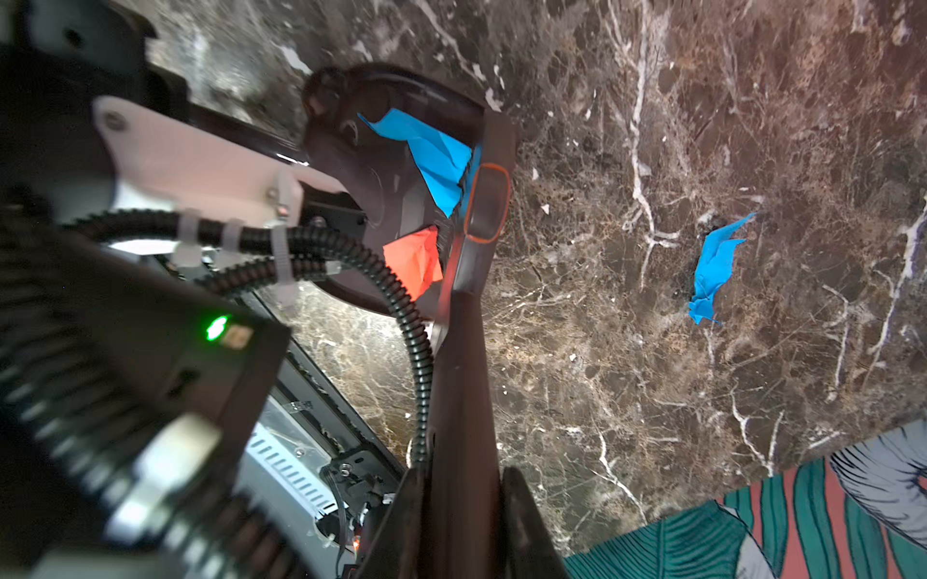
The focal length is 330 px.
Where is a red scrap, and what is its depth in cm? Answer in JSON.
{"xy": [414, 258], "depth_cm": 27.3}
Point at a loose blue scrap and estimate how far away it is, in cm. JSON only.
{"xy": [715, 266], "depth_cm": 29.8}
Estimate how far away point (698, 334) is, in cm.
33.7
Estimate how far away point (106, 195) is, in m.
0.113
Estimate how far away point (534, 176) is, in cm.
26.3
